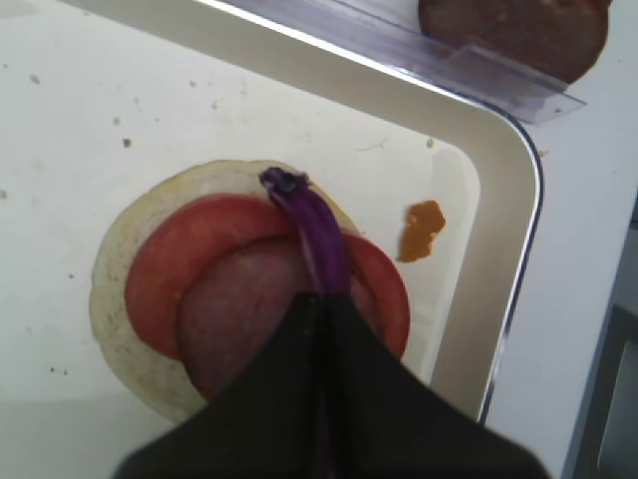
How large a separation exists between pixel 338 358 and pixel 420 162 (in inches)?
4.66

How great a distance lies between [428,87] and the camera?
0.17 m

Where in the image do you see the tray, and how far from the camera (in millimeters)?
(513, 250), 176 millimeters

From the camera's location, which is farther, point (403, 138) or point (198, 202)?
point (403, 138)

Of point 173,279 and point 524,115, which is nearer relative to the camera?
point 173,279

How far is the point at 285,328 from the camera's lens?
9.7 centimetres

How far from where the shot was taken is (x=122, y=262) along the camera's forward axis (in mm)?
153

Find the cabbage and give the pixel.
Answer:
(317, 235)

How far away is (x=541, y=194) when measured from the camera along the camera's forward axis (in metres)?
0.17

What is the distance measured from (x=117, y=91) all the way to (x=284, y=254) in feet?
0.27

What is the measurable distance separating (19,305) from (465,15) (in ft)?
0.56

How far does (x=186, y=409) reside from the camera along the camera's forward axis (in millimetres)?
159

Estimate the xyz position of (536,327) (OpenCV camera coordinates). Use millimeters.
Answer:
(89, 46, 203)

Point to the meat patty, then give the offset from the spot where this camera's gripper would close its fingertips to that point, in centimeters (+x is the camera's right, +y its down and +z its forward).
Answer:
(250, 314), offset (-2.1, 0.1, 2.2)

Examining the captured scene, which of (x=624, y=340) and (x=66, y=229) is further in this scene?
(x=624, y=340)

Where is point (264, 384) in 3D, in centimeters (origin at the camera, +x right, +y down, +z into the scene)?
(-0.9, 2.6, 7.7)

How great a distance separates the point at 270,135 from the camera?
0.581 ft

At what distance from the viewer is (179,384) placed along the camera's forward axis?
15.7 centimetres

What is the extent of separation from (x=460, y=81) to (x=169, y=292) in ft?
0.41

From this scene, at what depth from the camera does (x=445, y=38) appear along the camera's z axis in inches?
6.67
